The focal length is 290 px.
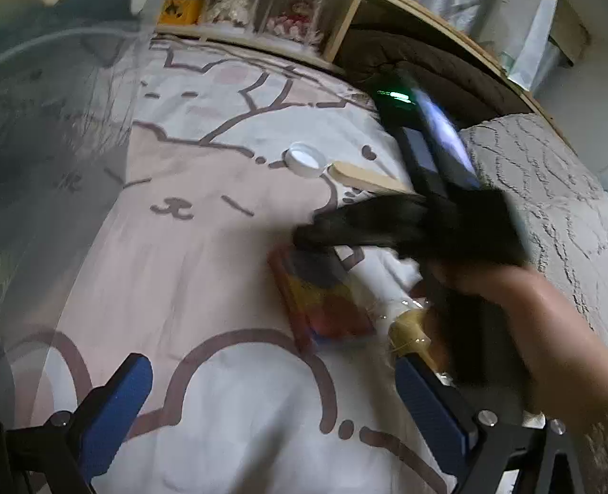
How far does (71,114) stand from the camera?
0.098m

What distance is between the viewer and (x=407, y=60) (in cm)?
58.0

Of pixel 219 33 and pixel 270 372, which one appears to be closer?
pixel 270 372

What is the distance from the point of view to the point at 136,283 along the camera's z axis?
0.567 feet

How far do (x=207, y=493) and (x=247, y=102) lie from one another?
17.45 inches

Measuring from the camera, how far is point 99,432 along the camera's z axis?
0.055 m

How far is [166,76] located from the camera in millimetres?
361

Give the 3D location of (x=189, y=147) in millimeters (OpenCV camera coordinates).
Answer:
(-120, -109, 285)

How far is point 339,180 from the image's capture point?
0.355 m

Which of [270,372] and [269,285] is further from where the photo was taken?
[269,285]

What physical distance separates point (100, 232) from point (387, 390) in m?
0.251

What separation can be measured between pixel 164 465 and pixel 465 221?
18.8 cm

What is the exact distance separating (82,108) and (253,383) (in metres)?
0.186

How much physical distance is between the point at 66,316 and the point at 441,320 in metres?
0.225

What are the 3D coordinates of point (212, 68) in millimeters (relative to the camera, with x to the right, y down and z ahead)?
(-141, -303, 405)

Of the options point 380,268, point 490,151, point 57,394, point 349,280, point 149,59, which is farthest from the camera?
point 490,151

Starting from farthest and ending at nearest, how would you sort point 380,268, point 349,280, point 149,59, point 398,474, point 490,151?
1. point 490,151
2. point 149,59
3. point 380,268
4. point 349,280
5. point 398,474

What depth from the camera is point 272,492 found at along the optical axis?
0.121 metres

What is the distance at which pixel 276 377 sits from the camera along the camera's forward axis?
0.170 m

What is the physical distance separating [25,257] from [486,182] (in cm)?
75.3

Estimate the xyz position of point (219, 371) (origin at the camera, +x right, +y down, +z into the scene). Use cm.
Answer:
(-5.0, 7.4, 15.9)

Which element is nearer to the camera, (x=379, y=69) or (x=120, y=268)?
(x=120, y=268)

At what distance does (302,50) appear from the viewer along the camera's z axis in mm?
677
